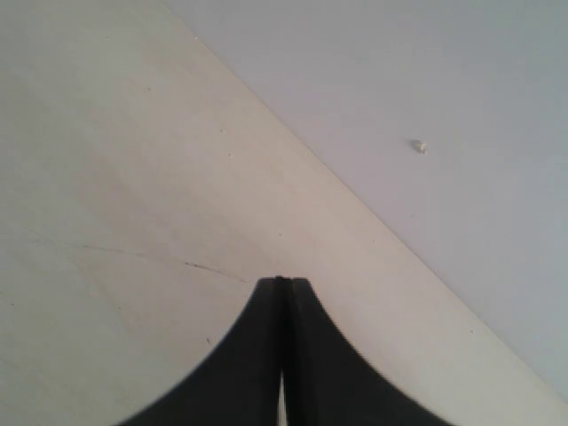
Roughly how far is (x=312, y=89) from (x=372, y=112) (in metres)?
0.088

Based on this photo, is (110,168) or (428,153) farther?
(428,153)

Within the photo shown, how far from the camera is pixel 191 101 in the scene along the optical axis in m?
0.500

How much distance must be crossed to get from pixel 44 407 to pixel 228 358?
0.204 metres

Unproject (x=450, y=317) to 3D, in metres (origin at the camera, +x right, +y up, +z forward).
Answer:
(0.249, -0.183, 0.652)

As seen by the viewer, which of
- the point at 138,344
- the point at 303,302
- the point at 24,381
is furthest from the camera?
the point at 138,344

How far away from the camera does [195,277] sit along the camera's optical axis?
349 millimetres

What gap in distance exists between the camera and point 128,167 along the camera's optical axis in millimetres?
369

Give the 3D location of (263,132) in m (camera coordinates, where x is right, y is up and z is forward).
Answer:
(-0.026, 0.081, 0.582)

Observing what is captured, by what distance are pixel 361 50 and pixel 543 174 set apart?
0.293 meters

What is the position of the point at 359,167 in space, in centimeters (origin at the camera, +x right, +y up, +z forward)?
(11.6, 3.9, 65.5)

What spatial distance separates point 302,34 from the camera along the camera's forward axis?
57.4cm

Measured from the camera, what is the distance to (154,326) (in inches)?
11.75

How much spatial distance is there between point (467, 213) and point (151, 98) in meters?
0.468

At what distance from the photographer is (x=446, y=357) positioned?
56.8 cm

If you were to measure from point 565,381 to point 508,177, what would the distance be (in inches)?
15.97

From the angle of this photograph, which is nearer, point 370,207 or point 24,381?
point 24,381

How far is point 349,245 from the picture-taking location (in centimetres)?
56.5

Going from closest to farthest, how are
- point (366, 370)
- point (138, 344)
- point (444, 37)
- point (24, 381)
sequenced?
1. point (366, 370)
2. point (24, 381)
3. point (138, 344)
4. point (444, 37)

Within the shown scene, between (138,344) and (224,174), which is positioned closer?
(138,344)

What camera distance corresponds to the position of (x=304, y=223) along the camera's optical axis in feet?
1.703

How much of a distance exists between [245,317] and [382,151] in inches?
22.37

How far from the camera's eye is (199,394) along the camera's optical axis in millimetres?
65
